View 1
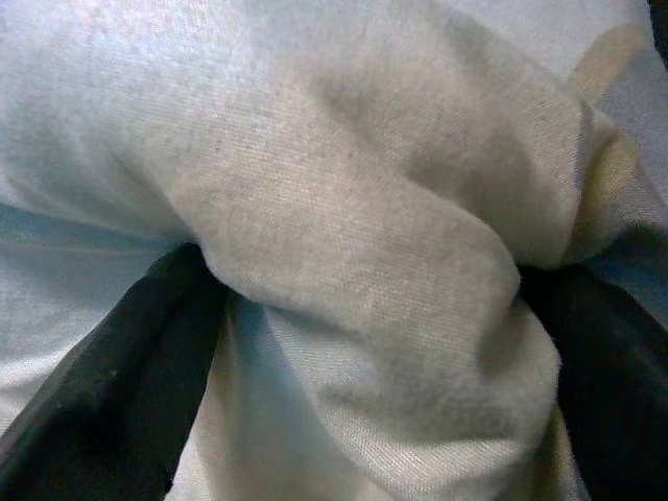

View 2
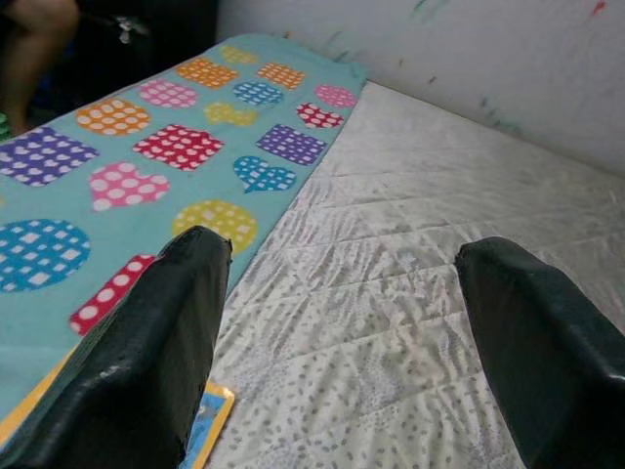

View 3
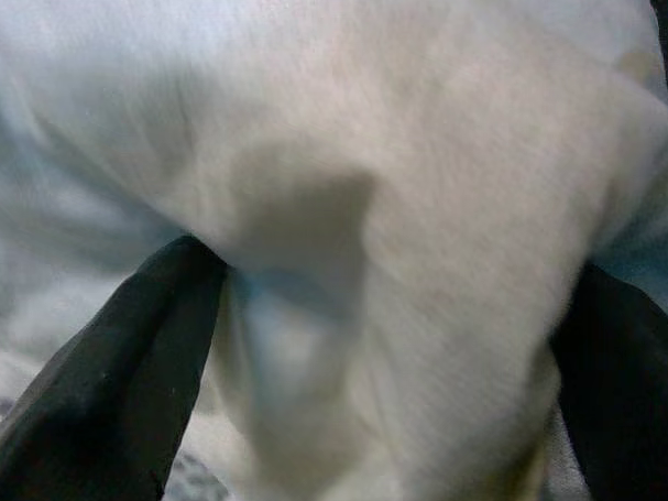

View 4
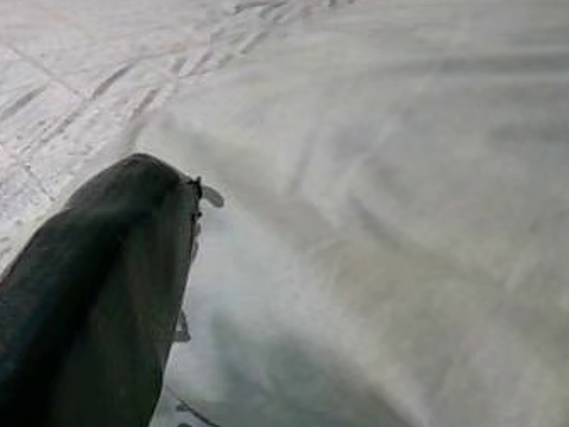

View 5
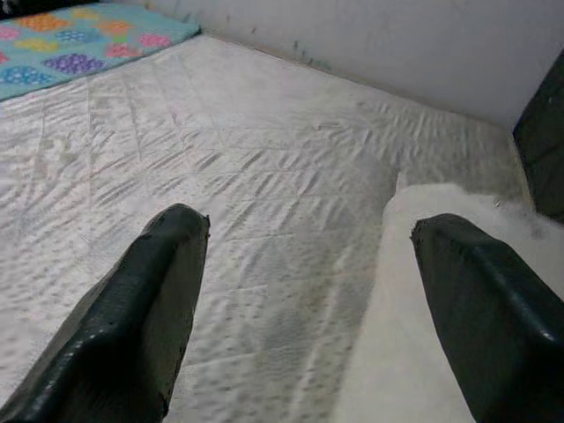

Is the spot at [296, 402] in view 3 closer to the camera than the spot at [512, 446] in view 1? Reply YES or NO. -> NO
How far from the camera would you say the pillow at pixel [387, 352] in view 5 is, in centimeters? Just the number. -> 36.7
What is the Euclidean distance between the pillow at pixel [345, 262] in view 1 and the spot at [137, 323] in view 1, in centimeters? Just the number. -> 3.2
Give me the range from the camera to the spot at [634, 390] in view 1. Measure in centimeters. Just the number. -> 6.0
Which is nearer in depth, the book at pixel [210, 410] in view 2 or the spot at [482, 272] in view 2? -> spot at [482, 272] in view 2
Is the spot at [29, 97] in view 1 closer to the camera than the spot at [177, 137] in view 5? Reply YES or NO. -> YES
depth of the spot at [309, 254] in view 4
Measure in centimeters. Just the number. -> 21.4
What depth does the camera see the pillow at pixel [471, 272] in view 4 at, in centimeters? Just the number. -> 19.9
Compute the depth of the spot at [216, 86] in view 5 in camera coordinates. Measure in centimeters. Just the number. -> 105.4
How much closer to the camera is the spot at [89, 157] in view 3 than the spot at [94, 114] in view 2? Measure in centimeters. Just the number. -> 67.3
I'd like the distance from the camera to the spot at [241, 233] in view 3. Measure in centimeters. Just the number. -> 7.5
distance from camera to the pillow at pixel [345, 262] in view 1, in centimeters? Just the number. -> 5.5
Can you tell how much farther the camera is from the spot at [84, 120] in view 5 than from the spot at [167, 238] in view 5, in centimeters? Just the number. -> 72.5
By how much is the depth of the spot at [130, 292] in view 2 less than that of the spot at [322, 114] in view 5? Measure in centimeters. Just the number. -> 96.4
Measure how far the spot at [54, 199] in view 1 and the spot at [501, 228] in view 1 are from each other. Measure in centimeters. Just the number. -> 7.4
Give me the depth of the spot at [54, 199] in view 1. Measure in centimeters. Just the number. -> 7.2
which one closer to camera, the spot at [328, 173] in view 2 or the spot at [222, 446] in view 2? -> spot at [222, 446] in view 2
